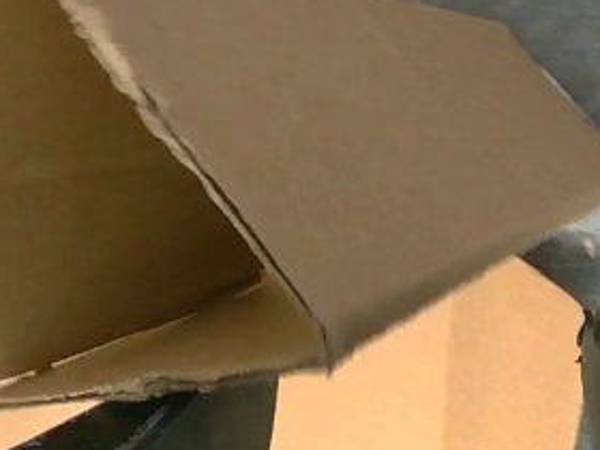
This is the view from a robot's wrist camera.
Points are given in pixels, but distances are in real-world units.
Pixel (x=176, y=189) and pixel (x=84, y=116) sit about 1.9 cm from each other.
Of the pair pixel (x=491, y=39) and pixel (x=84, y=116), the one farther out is pixel (x=491, y=39).
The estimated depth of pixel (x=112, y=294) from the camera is 12.4 cm.
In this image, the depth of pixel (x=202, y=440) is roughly 10.5 cm.
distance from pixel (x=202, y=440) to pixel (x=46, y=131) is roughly 4.3 cm
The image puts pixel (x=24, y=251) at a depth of 11.2 cm.
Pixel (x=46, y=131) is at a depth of 11.0 cm.
